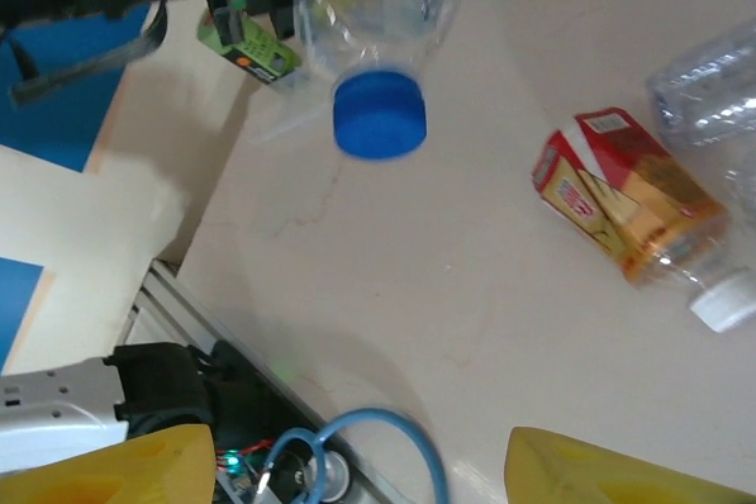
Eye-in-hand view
Prompt: In the photo, does the orange-labelled bottle @ [622, 210] appear to the left of the hand?
(A) No
(B) Yes
Response: A

Prompt: How much does the wrist need to advance for the fingertips to be even with the orange-labelled bottle @ [622, 210]?
(A) 9.9 centimeters
(B) 17.5 centimeters
(C) 5.6 centimeters
Response: B

